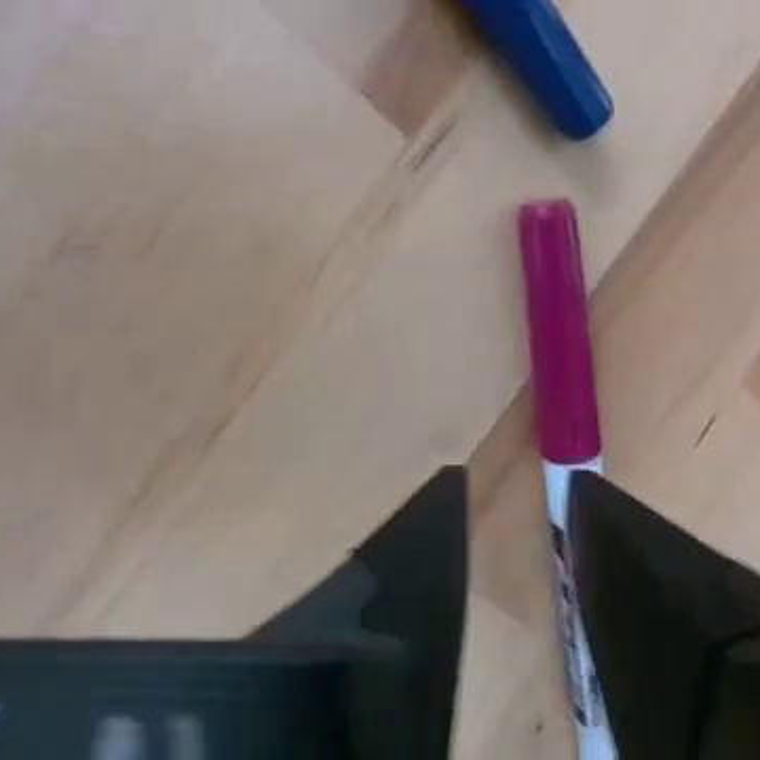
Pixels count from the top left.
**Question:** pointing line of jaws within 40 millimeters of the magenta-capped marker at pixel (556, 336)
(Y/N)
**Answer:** Y.

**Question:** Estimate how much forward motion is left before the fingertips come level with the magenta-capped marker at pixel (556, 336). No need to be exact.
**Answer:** 20 millimeters along the approach axis.

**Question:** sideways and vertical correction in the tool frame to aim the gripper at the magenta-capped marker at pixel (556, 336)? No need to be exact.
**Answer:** Move 5 millimeters to the right and 23 millimeters up.

